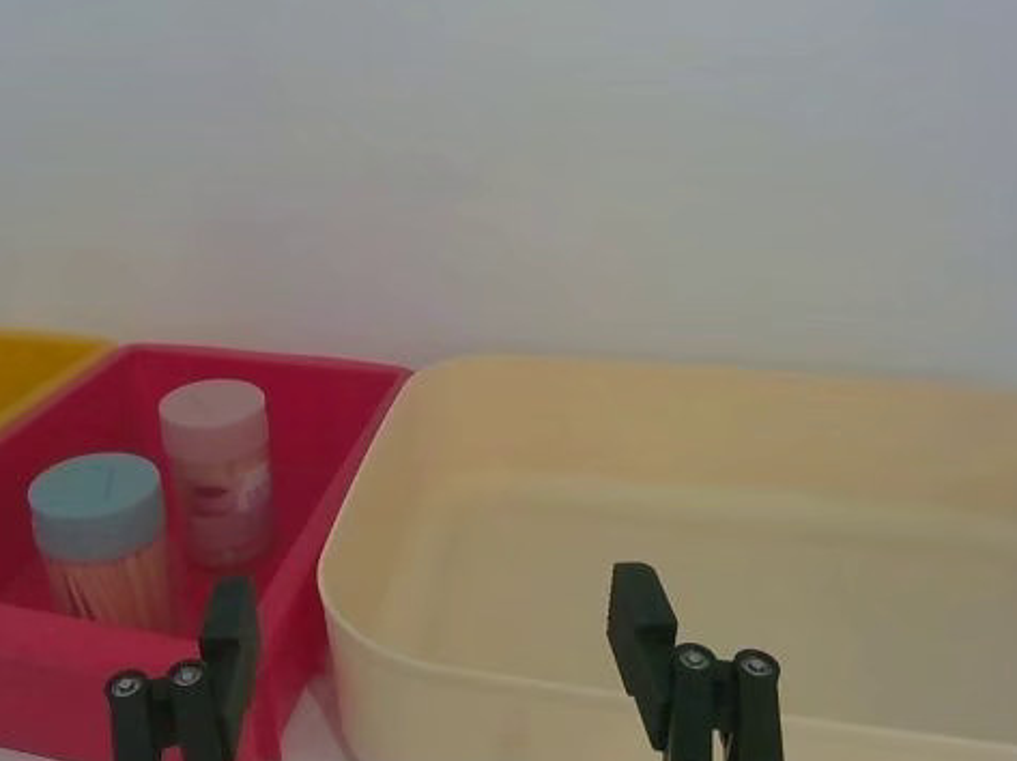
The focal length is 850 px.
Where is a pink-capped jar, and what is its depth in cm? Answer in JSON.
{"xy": [213, 424], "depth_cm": 36.9}
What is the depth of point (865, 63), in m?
0.365
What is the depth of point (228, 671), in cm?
14.8
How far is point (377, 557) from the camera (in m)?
0.357
